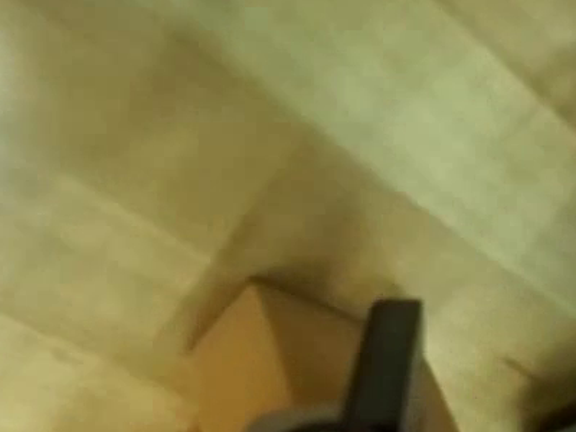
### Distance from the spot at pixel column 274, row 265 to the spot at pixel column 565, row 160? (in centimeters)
about 5.1 cm

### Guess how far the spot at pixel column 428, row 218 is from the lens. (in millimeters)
about 175 mm

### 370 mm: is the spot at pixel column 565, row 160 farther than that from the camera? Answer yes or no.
no

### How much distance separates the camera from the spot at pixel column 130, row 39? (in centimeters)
about 14.8 cm

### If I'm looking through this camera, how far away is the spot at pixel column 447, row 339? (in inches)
about 7.6 in

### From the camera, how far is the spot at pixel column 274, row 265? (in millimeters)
about 175 mm

